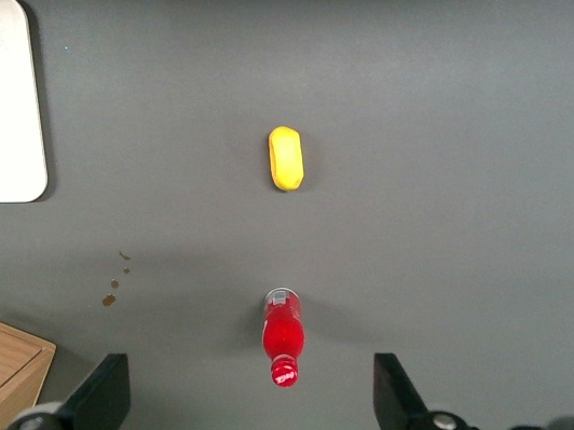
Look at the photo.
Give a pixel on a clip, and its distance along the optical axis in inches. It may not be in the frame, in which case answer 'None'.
None
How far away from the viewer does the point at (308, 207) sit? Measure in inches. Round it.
23 inches
